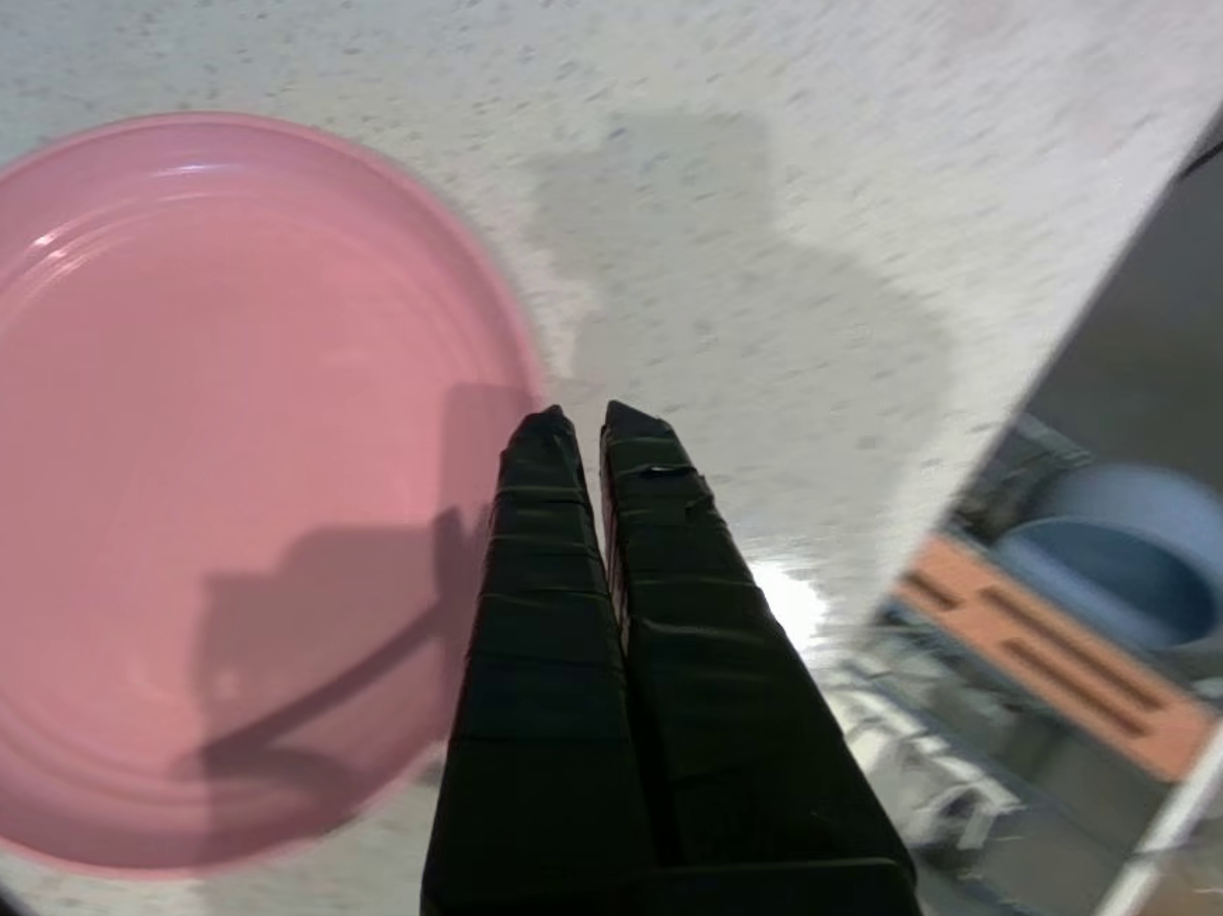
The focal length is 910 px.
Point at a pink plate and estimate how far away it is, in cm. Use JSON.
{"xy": [151, 482], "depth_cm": 26.1}
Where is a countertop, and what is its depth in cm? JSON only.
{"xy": [811, 135], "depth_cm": 27.6}
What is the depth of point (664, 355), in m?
0.27
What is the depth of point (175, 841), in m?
0.23
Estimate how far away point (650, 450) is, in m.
0.12
